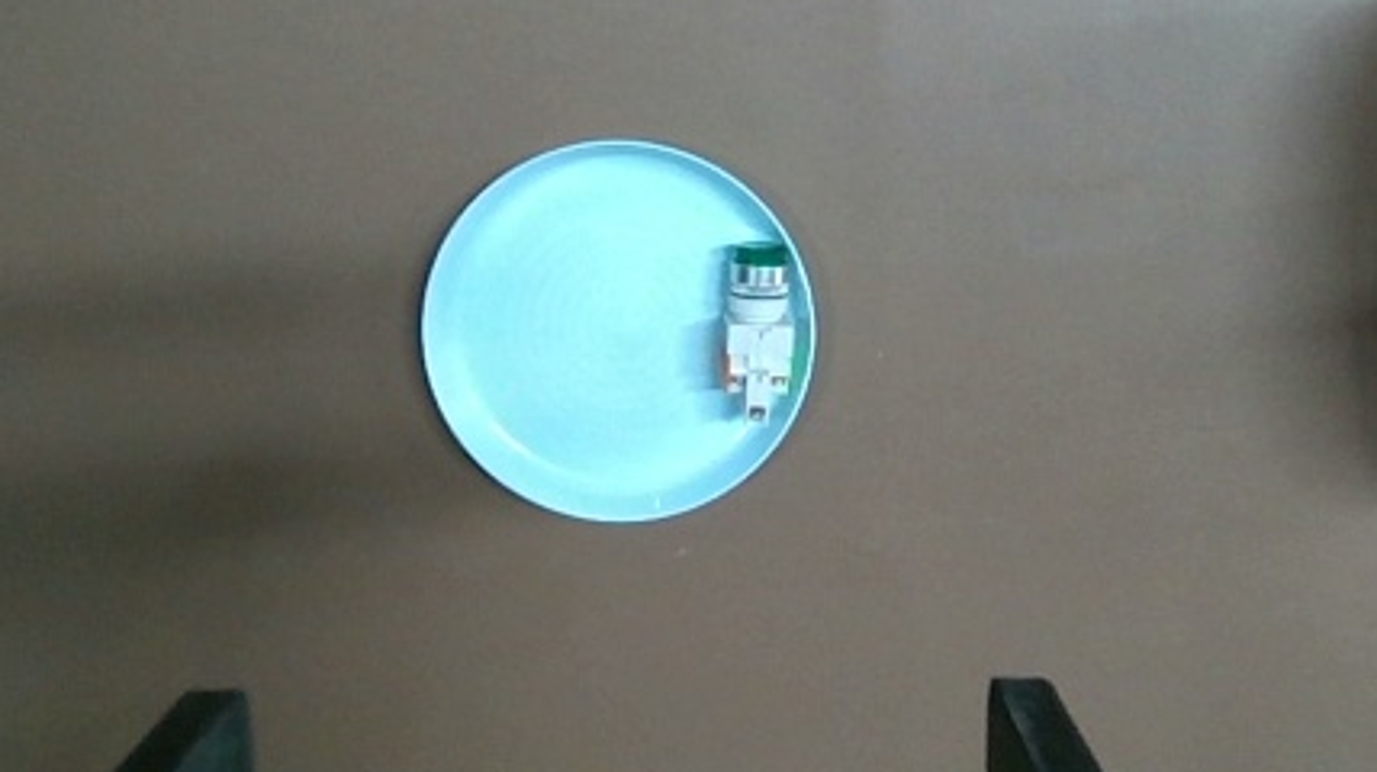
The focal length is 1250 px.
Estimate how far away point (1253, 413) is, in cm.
61.4
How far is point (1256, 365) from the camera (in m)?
0.61
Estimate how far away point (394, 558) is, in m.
0.62
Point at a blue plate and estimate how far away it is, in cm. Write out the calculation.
Pixel: (577, 278)
Opposite edges: (423, 331), (812, 331)
Size in pixels = 812 − 423 = 389 px
Physical size ≈ 18.4 cm
Depth = focal length × physical size ÷ size in pixels = 1250 × 18.4 ÷ 389 = 59.1 cm
